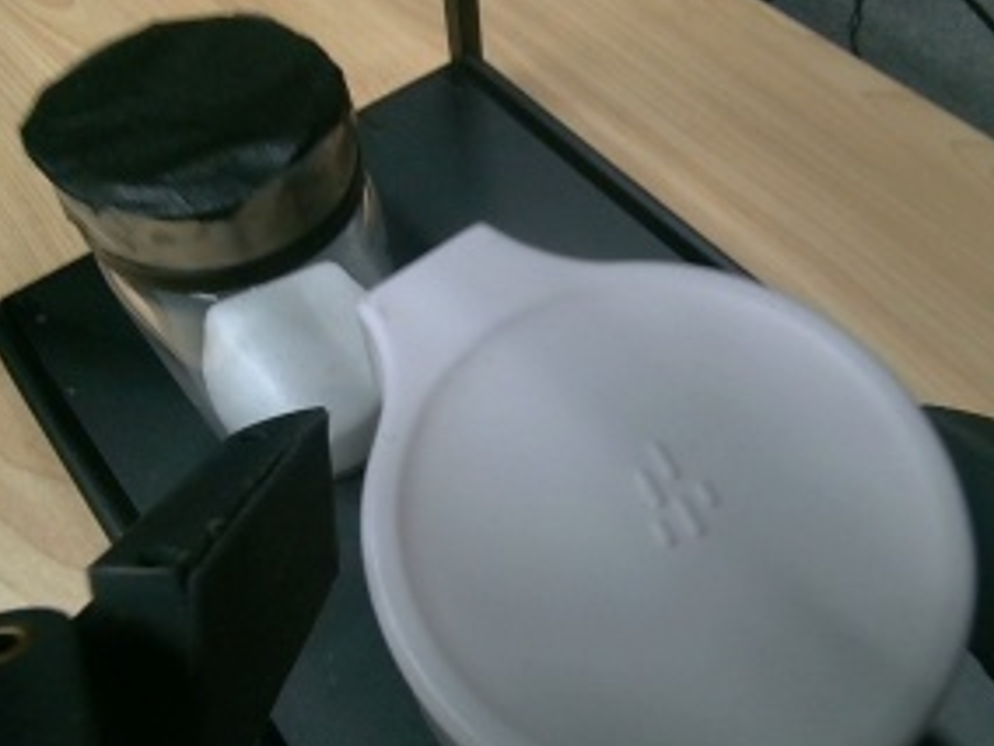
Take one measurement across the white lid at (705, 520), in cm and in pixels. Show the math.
True span ≈ 5.8 cm
Edges: (365, 520), (964, 520)
Apparent span = 964 − 365 = 599 px
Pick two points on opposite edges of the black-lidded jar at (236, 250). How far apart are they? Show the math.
True span ≈ 5.3 cm
Edges: (135, 313), (361, 173)
Apparent span = √((361 − 135)² + (313 − 173)²) = 266 px
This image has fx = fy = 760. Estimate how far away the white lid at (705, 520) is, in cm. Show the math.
Depth = focal length × true span ÷ apparent span = 760 × 5.8 ÷ 599 = 7.4 cm
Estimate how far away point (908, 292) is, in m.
0.270
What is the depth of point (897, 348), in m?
0.258
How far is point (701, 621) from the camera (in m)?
0.069
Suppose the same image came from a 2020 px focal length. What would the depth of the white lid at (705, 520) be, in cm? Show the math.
Depth = focal length × true span ÷ apparent span = 2020 × 5.8 ÷ 599 = 19.6 cm
